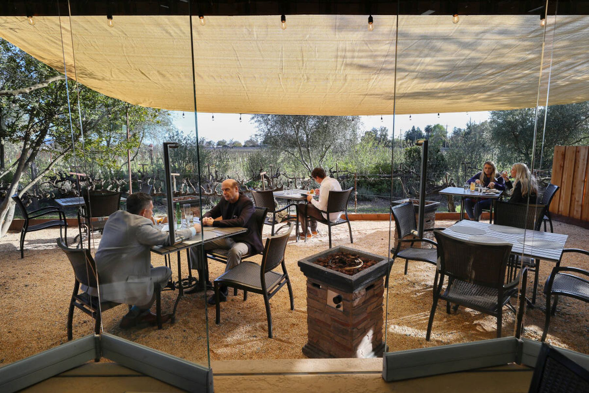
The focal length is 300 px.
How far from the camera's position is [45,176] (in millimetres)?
2510

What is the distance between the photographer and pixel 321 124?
1029 centimetres

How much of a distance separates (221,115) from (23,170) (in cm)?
687

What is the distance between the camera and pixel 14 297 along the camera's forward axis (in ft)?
10.9

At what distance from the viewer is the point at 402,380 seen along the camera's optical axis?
1.72 m

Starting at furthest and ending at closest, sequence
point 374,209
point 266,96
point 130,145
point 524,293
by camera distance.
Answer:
point 374,209 → point 266,96 → point 524,293 → point 130,145

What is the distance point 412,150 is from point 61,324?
10.9 ft

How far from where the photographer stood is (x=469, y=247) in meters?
2.14

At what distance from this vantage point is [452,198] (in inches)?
83.7

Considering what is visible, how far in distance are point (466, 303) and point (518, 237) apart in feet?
1.84

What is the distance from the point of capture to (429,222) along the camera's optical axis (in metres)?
2.20

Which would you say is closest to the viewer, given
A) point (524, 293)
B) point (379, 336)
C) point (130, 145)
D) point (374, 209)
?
point (130, 145)

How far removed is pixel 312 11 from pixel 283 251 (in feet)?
6.80

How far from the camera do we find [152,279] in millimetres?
1665

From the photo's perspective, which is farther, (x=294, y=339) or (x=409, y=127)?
(x=294, y=339)

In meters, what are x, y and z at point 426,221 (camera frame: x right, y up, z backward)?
(0.93, -0.17, -2.11)

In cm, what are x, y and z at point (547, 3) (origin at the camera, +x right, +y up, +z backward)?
(143, 109, -169)

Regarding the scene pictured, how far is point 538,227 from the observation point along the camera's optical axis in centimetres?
250

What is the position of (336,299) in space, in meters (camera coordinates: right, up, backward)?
(0.30, -0.73, -2.13)

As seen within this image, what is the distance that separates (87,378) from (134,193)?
3.73ft

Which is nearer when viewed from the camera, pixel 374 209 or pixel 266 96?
pixel 266 96

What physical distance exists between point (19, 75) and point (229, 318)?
8.45 ft

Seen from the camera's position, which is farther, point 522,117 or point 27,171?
point 27,171
